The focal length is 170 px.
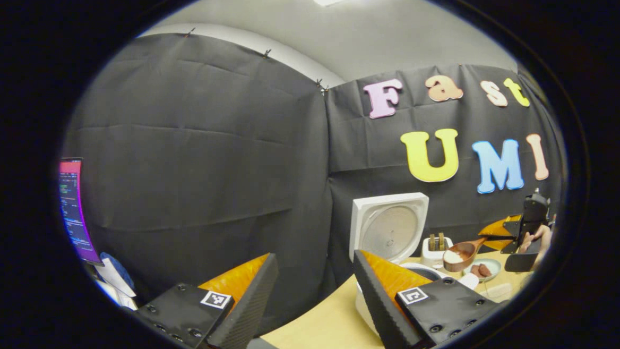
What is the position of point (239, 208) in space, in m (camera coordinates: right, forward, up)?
(-0.311, 0.683, -0.167)

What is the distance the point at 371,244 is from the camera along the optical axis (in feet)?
1.391

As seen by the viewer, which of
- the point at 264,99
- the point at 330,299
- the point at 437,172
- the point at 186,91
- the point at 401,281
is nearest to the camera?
the point at 401,281

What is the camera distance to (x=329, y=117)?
1302mm

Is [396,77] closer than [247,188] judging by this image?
No

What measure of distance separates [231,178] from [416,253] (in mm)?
1059

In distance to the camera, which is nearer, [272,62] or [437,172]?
[437,172]

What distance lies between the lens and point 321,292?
3.216 feet

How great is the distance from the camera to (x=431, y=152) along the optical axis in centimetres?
76.2

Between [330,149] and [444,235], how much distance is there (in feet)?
3.330

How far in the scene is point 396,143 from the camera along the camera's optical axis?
91.2cm

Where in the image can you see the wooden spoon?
(461,251)

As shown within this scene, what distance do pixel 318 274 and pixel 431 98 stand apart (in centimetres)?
153.1

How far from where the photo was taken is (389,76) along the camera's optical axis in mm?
968

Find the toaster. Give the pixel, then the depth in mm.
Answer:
[436,246], 474 mm

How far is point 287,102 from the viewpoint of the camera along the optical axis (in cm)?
101.2

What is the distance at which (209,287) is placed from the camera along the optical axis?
71 mm

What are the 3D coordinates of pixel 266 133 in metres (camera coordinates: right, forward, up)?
(-0.231, 0.851, 0.249)

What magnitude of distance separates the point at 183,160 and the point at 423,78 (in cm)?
145.3

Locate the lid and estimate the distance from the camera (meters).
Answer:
(389, 226), 0.422 meters
